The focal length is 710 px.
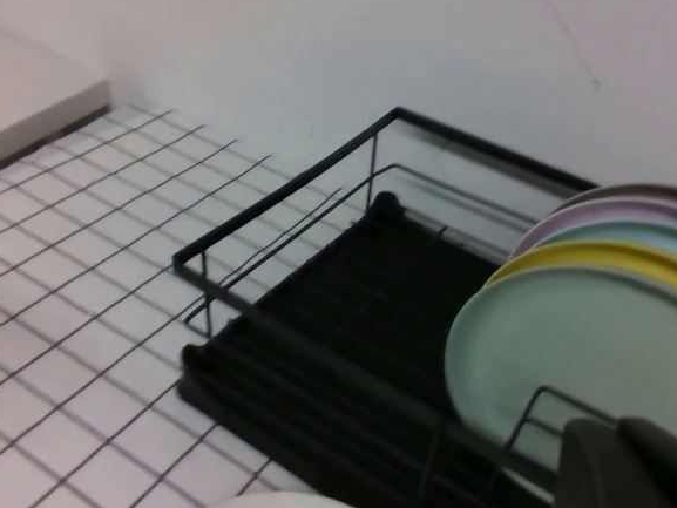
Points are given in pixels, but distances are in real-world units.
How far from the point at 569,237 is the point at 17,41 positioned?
0.829m

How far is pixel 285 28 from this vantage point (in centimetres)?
73.5

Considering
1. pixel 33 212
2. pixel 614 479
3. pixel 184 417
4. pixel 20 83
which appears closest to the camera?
pixel 614 479

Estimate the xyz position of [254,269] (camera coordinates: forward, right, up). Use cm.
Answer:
(66.2, -7.9, -1.4)

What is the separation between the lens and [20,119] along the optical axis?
2.708 ft

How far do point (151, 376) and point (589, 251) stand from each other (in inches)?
13.40

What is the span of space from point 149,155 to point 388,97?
28.5 cm

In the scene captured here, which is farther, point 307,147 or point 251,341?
point 307,147

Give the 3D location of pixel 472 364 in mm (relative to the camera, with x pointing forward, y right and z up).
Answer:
(464, 87, -72)

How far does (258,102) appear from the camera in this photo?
0.804m

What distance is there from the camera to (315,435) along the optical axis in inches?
20.38

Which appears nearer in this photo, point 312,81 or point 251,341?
point 251,341

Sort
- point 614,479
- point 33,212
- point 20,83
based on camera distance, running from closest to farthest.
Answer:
point 614,479, point 33,212, point 20,83

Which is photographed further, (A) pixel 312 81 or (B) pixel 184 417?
(A) pixel 312 81

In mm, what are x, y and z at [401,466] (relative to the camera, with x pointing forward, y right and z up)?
(504, 45, -152)

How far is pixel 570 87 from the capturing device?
0.602 m

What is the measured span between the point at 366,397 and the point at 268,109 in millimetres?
386

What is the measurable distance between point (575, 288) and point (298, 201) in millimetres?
415

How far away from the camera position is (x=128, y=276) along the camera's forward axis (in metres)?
0.649

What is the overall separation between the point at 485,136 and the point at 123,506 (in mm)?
441

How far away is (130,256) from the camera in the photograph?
2.201ft

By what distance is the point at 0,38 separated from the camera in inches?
38.53

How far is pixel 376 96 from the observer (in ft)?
2.334
